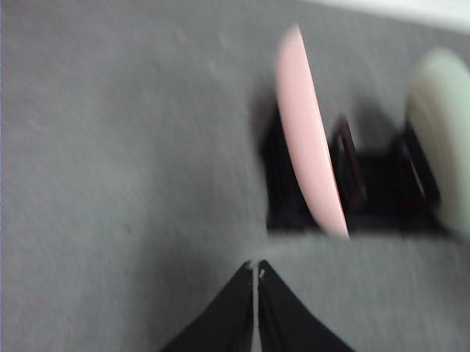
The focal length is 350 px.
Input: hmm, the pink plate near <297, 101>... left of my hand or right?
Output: right
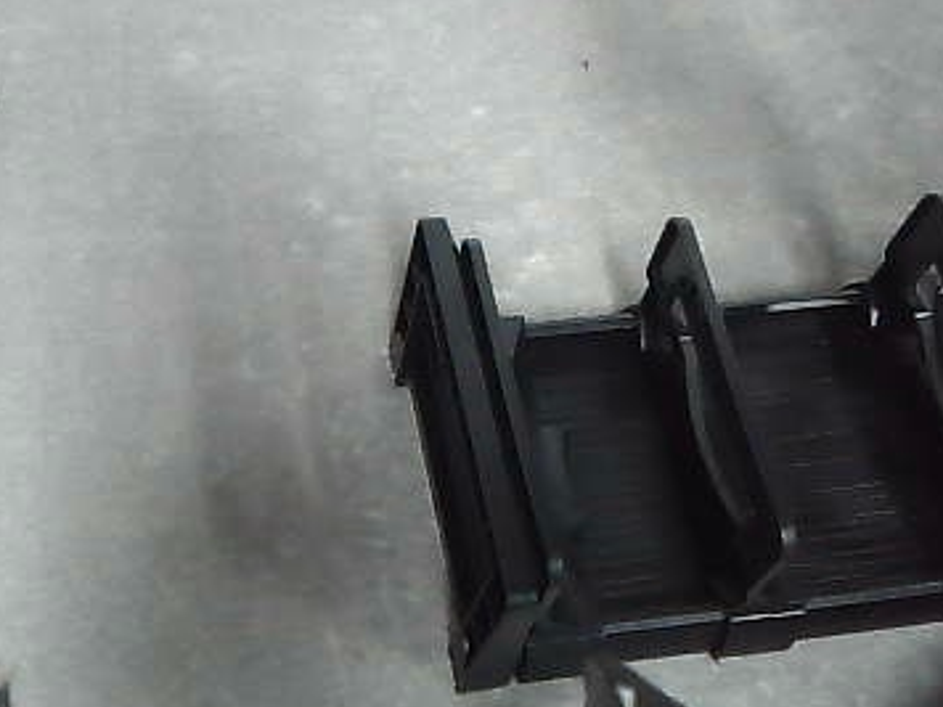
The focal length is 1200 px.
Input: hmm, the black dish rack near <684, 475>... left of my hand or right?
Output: right
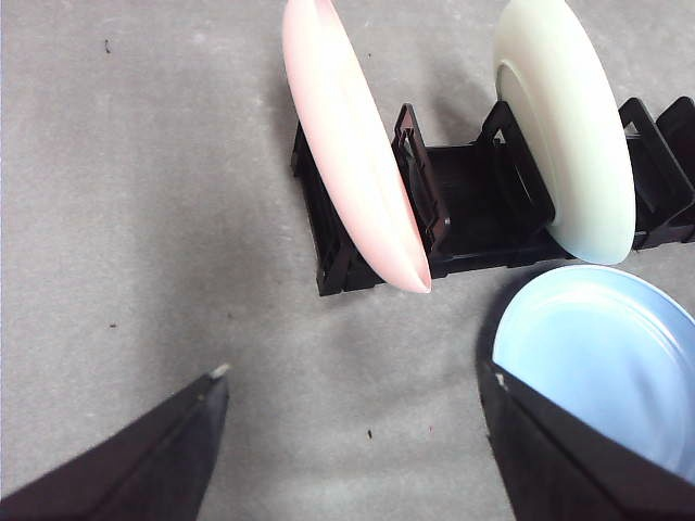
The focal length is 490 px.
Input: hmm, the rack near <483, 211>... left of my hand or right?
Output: right
